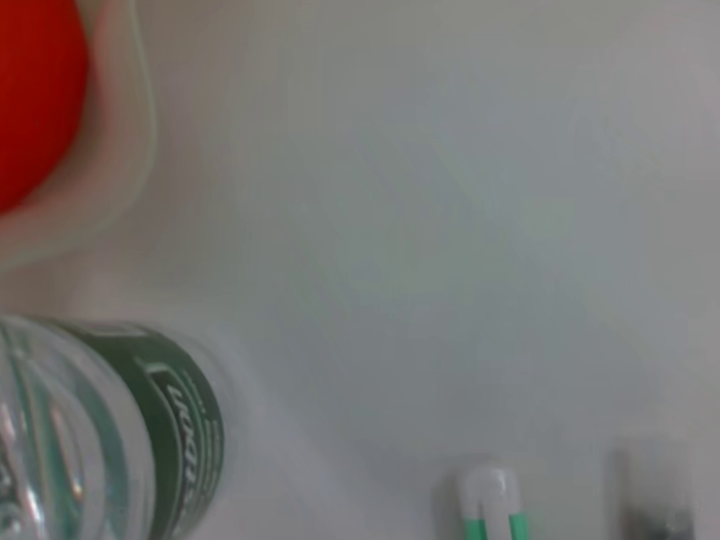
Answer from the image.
The z-distance from the camera to pixel [28, 405] is 0.098 metres.
The 3D distance between pixel [693, 279] and pixel [598, 288] comes to 0.024 metres.
Along the camera's viewing axis, pixel [127, 339] is 0.151 metres out.
From the viewpoint of this photo, pixel [10, 49] is 0.175 metres away.
From where the picture was taken, pixel [693, 279] is about 0.199 metres away.
Pixel [28, 405] lies at a distance from pixel [10, 49] of about 0.111 metres.
The depth of pixel [692, 414] is 0.196 metres.
